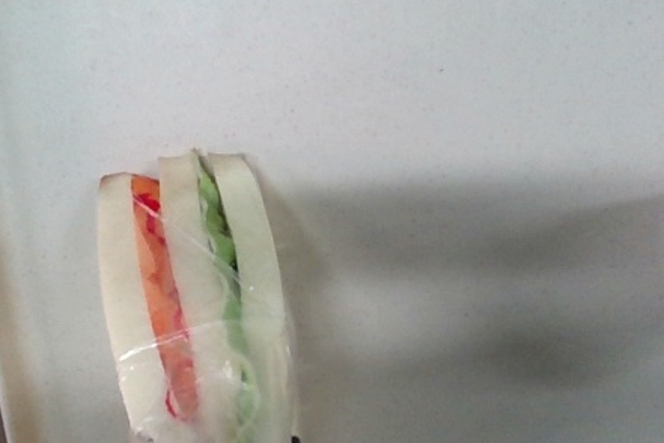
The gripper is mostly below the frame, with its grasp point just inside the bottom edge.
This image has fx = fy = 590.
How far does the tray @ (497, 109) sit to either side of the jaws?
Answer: right by 3.3 in
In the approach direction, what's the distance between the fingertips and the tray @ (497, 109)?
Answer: 1.1 in
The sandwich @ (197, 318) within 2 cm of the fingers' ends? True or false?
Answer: false
